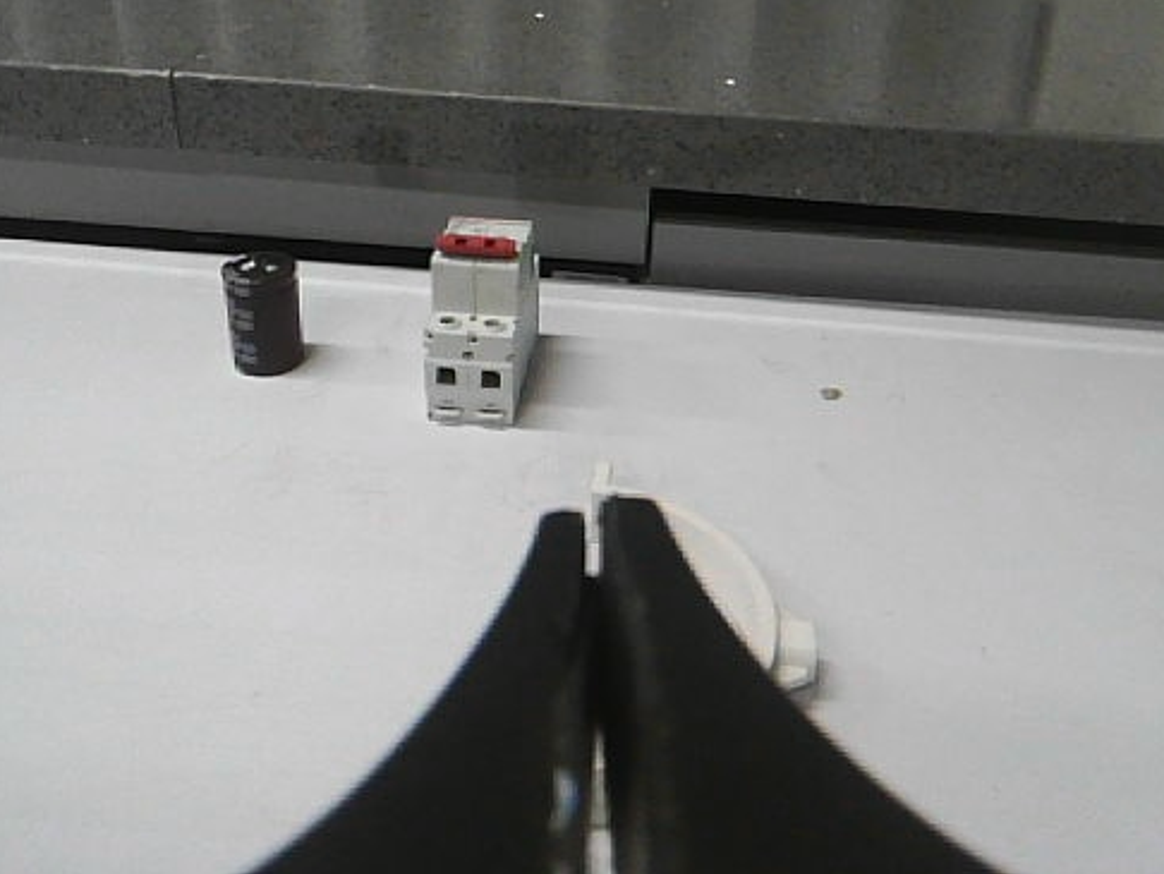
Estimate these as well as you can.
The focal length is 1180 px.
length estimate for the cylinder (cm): 5.3
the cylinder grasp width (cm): 2.8
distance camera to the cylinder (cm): 49.2
